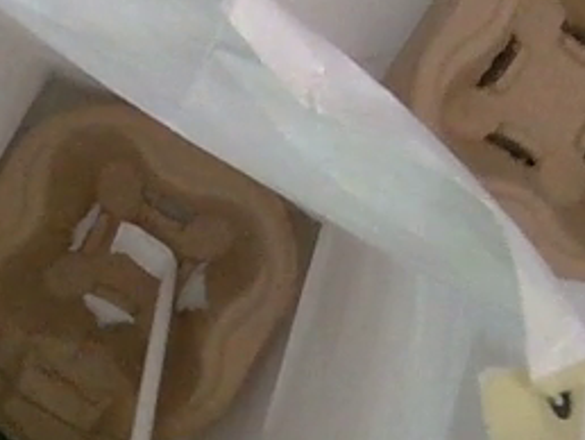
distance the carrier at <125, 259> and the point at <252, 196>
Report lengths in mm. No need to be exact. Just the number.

60

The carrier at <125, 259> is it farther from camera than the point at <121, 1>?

Yep.

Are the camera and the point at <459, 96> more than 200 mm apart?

Yep.

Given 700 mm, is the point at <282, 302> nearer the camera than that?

Yep.

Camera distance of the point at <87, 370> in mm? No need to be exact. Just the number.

312

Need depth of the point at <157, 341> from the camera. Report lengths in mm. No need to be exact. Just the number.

312

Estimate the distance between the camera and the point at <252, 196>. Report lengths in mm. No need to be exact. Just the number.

300

